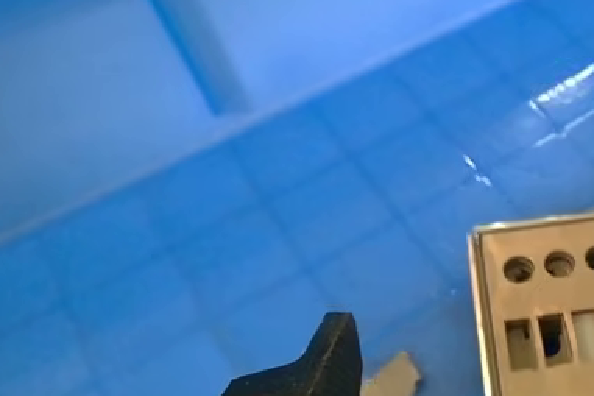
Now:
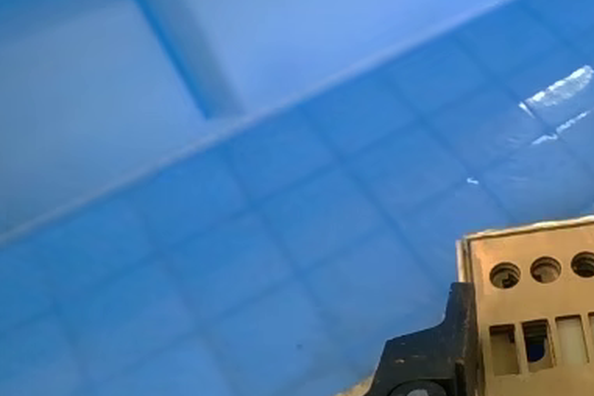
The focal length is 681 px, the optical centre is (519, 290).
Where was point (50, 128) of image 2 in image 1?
[58, 123]
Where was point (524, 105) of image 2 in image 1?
[533, 103]
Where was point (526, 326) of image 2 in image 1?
[542, 321]
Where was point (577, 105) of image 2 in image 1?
[586, 102]
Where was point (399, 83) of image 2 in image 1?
[407, 80]
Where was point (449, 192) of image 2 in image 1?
[457, 189]
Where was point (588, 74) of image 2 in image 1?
out of view
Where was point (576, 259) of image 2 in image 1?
[589, 253]
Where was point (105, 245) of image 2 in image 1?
[111, 241]
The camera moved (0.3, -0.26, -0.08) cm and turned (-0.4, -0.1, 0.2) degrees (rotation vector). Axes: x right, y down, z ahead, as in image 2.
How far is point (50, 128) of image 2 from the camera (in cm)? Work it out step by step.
Same point in image 1: (58, 123)
Lens distortion: small
With the camera's turn undone = (58, 123) rotated by (0.4, 0.1, -0.2) degrees = (58, 120)
Disparity in x = 58 − 50 = 8 px, too small to triangulate
Depth ≈ 20.6 cm
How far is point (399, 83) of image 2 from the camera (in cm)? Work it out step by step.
Same point in image 1: (407, 80)
Lens distortion: small
With the camera's turn undone = (407, 80) rotated by (0.4, 0.1, -0.2) degrees = (407, 75)
Disparity in x = 407 − 399 = 8 px, too small to triangulate
Depth ≈ 25.1 cm
